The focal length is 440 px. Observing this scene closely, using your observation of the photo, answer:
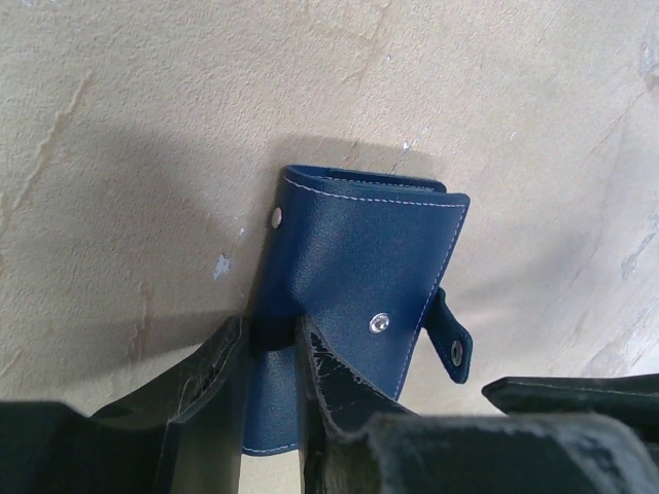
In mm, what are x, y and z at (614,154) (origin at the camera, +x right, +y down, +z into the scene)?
(160, -52, 261)

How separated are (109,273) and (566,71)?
0.203m

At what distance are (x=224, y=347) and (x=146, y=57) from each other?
0.072 m

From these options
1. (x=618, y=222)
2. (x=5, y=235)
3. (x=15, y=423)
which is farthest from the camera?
(x=618, y=222)

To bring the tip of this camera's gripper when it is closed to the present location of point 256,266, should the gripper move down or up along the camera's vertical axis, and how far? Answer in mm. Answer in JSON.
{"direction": "up", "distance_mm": 20}

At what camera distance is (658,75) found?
0.252m

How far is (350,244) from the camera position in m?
0.144

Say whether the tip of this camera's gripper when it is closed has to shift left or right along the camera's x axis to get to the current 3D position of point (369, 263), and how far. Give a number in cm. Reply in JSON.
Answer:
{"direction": "right", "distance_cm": 3.3}

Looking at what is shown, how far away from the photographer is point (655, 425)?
6.38 inches

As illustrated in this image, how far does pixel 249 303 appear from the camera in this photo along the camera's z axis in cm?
14.9

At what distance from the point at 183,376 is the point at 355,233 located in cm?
7.4

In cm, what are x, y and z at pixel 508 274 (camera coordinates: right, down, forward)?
(9.7, 1.5, 24.8)

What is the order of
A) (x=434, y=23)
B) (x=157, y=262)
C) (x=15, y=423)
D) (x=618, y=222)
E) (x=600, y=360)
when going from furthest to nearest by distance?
(x=600, y=360)
(x=618, y=222)
(x=434, y=23)
(x=157, y=262)
(x=15, y=423)

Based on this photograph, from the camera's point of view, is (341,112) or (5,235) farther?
(341,112)

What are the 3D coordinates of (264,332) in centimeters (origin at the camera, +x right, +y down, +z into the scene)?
(-2.2, 2.9, 14.6)

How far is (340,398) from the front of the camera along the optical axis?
78mm

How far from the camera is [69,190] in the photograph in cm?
10.2

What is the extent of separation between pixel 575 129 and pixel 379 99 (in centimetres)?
13.1

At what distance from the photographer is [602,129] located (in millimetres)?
241

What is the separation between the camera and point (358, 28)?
131mm

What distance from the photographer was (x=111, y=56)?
96 millimetres

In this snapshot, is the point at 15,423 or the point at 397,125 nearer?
the point at 15,423

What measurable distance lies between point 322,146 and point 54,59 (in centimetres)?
7.7

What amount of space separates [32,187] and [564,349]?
0.368m

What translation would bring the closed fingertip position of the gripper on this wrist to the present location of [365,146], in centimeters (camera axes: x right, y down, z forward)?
(3.1, -6.0, 0.4)

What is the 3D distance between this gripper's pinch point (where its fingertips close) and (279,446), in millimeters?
53

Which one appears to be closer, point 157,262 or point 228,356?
point 228,356
